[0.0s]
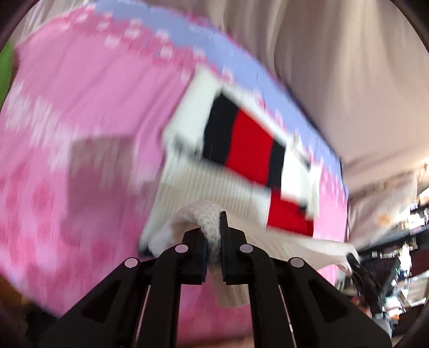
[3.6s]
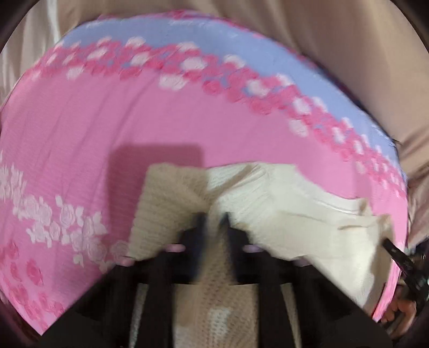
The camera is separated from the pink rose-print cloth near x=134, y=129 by 0.152 m.
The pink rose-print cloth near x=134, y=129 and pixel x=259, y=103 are 0.164 m apart.
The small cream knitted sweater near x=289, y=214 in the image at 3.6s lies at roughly 0.160 m from the camera.
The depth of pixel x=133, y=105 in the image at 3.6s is 0.160 m.
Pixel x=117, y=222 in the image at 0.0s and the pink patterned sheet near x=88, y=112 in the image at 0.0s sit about 0.160 m from each other.
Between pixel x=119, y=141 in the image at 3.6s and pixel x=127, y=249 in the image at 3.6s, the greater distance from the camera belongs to pixel x=119, y=141 in the image at 3.6s.
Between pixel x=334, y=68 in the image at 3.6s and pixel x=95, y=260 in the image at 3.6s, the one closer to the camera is pixel x=95, y=260 in the image at 3.6s.
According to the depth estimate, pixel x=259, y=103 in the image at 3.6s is 0.207 m from the camera.
